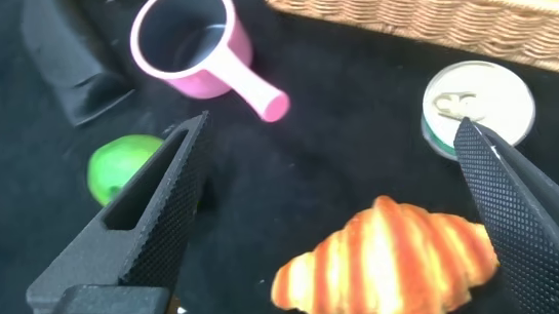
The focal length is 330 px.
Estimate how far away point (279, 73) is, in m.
0.294
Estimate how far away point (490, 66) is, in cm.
22.6
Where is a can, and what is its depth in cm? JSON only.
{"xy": [477, 91], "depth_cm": 22.5}
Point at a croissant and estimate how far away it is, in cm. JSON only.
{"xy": [395, 268], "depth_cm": 18.9}
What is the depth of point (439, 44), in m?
0.273
